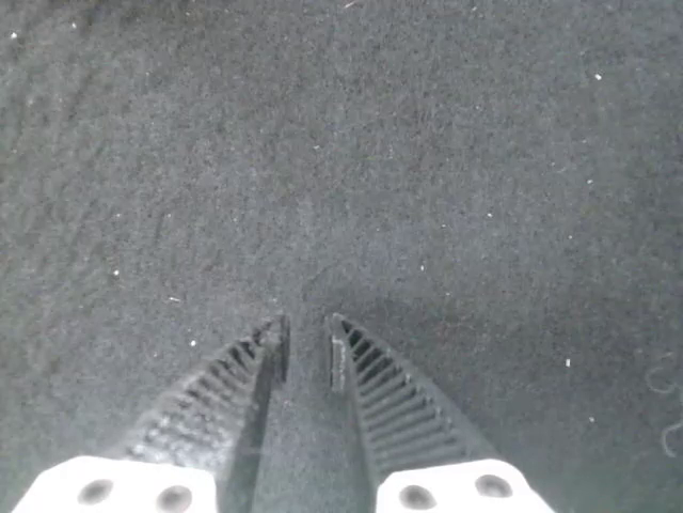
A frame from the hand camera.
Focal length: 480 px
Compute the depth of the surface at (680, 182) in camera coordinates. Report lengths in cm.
Estimated at 14.2 cm.
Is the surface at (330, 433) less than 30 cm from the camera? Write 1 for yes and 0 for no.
1
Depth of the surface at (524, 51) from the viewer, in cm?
I'd estimate 14.7 cm.
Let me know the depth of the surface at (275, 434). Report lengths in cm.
Around 15.3 cm.
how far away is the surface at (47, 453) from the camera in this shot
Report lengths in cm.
Around 15.9 cm.
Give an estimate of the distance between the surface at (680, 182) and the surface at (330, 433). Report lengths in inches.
Around 5.1 in.
